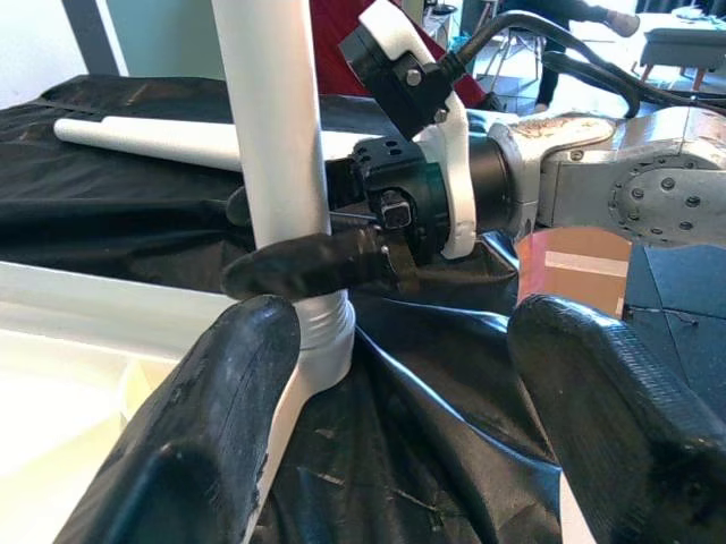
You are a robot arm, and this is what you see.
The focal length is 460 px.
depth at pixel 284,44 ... 172 mm.
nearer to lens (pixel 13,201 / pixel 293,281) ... Pixel 293,281.
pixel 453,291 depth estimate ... 329 mm.
